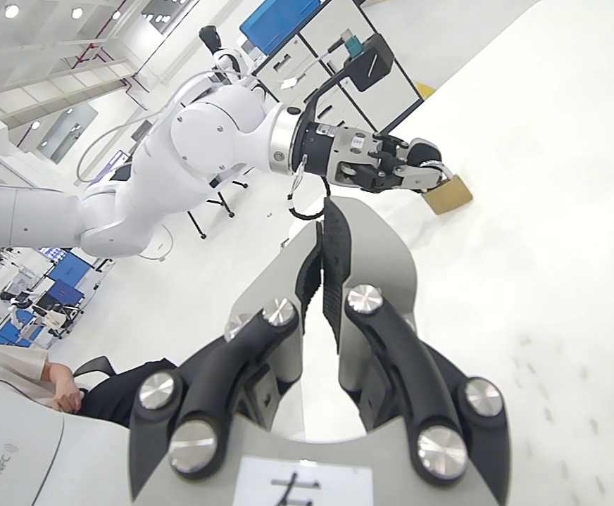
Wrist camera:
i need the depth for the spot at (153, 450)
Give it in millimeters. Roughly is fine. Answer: 64 mm
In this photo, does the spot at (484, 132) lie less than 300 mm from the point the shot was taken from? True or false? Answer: false
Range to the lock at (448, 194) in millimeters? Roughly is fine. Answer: 357 mm
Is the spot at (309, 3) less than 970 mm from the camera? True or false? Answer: false
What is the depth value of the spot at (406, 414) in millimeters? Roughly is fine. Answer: 67 mm
